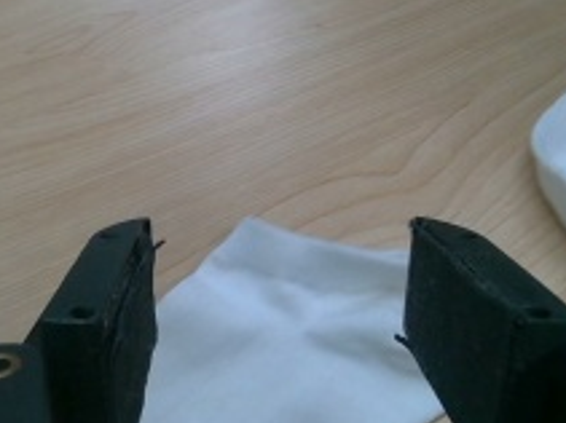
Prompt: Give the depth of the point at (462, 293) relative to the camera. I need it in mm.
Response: 86 mm

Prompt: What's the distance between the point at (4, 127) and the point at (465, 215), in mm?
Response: 193 mm

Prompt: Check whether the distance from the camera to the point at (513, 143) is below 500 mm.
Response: Yes

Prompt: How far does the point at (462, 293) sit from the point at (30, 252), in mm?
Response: 166 mm

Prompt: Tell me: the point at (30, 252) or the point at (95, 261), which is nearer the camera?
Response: The point at (95, 261)

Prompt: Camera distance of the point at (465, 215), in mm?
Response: 228 mm

